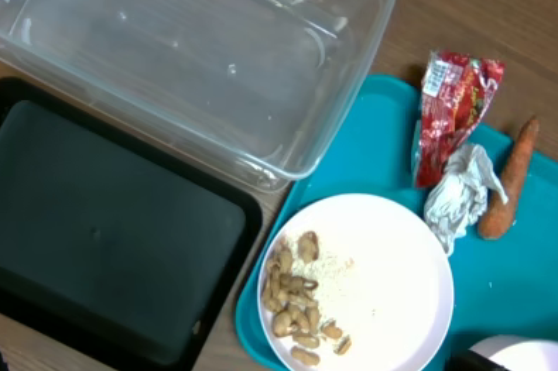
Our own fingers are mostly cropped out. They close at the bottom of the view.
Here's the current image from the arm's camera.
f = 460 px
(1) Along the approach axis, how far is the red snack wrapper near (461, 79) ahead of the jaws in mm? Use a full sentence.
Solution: Along the gripper's pointing direction, the red snack wrapper near (461, 79) lies ahead of the fingertips by 364 mm.
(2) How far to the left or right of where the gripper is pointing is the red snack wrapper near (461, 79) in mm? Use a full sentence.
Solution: Taken left-right from the claw, the red snack wrapper near (461, 79) is located 220 mm to the right.
